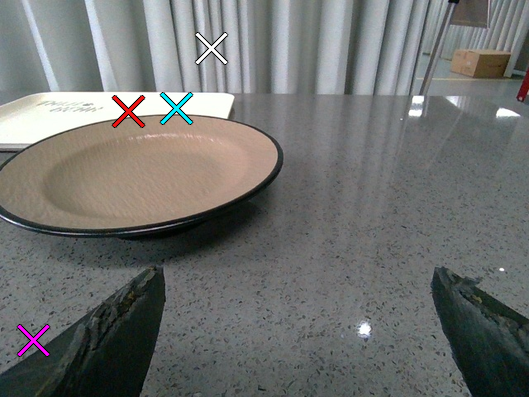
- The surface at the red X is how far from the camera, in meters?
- around 0.547 metres
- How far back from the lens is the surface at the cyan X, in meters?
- around 0.558 metres
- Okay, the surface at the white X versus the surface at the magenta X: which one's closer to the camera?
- the surface at the magenta X
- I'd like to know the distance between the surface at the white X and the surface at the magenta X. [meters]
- around 0.602 metres
